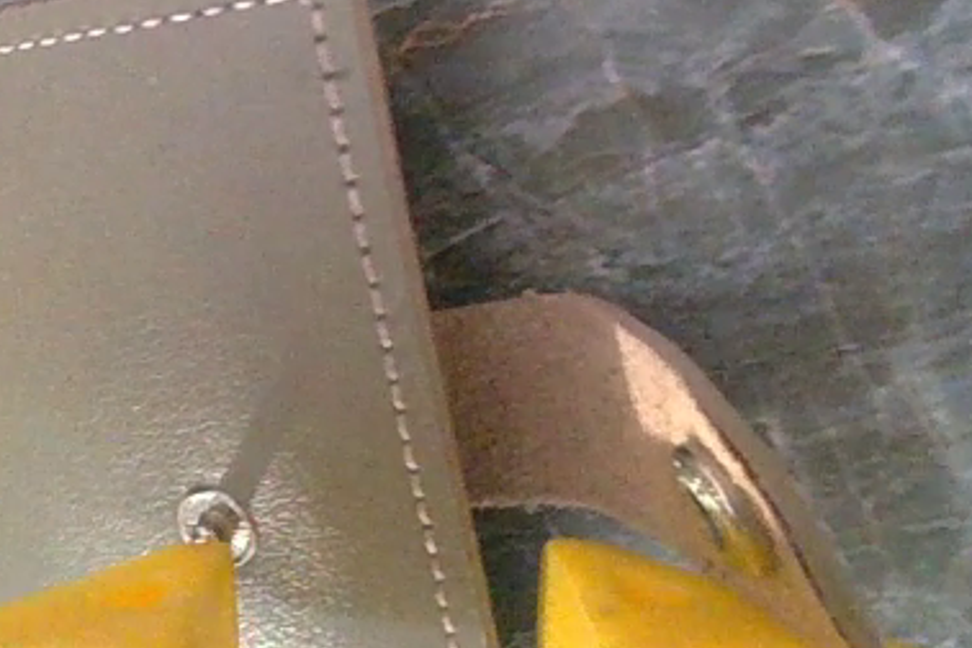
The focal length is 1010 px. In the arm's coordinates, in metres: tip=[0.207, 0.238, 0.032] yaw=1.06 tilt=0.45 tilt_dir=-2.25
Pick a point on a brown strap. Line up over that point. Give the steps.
Brown strap: pixel (618, 412)
Where the gripper would land: (387, 585)
Offset right in the image ≈ 0.018 m
Offset up in the image ≈ 0.018 m
Image right, in the arm's axes = (cos(yaw), sin(yaw)) = (cos(1.06), sin(1.06)) = (0.489, 0.872)
Image up, in the arm's axes = (-sin(yaw), cos(yaw)) = (-0.872, 0.489)
Move = offset right · image right + offset up · image up = 0.018 · (0.489, 0.872) + 0.018 · (-0.872, 0.489) = (-0.007, 0.024) m
Goal = tip + move = (0.207, 0.238) + (-0.007, 0.024) = (0.200, 0.262) m
Length of the move = √((-0.007)² + 0.024²) = 0.025 m
Lined up before moving (within 0.02 m)? 0.025 ≥ 0.02, so no
